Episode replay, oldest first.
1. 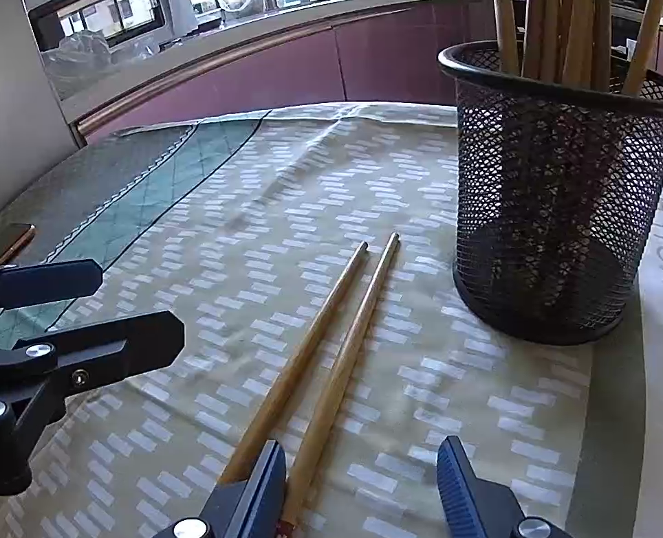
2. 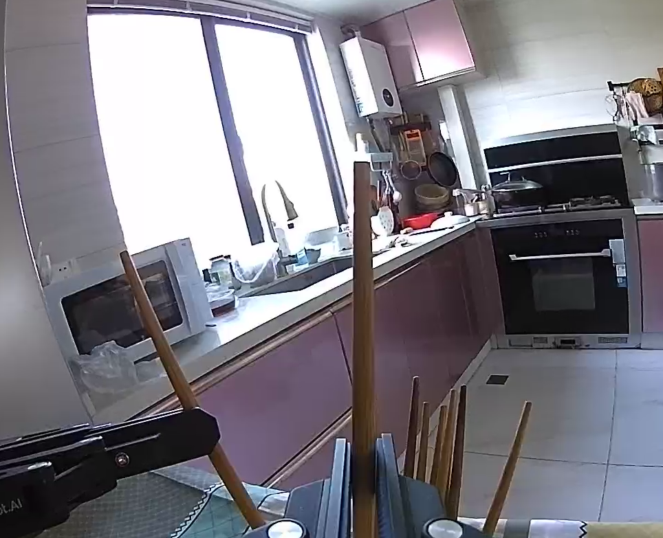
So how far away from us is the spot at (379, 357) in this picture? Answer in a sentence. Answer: The camera is 1404 mm from the spot at (379, 357).
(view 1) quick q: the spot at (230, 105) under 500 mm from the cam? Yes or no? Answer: No
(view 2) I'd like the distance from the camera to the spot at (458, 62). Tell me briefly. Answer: Depth: 2338 mm.
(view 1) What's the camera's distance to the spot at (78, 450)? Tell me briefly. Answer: Close to 144 mm.
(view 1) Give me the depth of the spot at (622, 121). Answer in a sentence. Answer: I'd say 88 mm.
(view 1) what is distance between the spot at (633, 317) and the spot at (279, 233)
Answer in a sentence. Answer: They're about 182 mm apart.
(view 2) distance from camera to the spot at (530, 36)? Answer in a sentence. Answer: The camera is 2237 mm from the spot at (530, 36).
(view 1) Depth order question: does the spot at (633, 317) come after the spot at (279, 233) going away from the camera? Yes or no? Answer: No
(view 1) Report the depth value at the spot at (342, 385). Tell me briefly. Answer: Depth: 145 mm.
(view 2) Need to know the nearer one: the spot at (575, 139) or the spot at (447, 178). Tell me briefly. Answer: Closer: the spot at (575, 139)
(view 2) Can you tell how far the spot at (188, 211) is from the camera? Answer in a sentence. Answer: It's 1670 mm away.
